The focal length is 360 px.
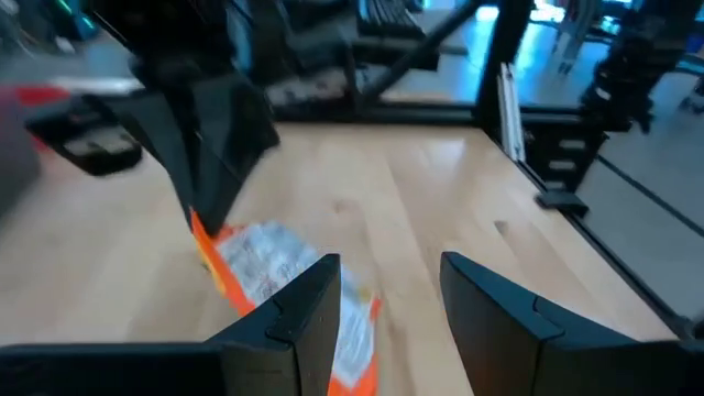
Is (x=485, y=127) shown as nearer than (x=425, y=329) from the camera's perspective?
No

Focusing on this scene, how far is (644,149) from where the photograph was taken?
8.867ft

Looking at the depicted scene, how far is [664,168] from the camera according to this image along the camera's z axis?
2469 millimetres

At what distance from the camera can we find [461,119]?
59.6 centimetres

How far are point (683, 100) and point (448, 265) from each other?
184.64 inches

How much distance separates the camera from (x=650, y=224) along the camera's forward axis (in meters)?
1.943

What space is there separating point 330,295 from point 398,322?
0.678 feet

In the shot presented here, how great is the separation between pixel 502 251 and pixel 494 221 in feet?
0.157

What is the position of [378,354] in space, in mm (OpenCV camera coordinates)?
(17, 108, 251)

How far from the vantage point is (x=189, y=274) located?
296mm

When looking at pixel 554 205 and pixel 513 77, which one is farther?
pixel 513 77

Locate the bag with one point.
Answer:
[275, 274]

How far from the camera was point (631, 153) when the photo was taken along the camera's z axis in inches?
103.79

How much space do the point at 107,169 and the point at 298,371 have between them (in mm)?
229

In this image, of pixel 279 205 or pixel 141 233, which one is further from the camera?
pixel 279 205

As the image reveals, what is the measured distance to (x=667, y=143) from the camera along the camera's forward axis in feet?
9.261

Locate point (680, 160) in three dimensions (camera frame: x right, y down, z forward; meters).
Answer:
(2.398, -0.308, 2.597)

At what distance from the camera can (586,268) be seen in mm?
338
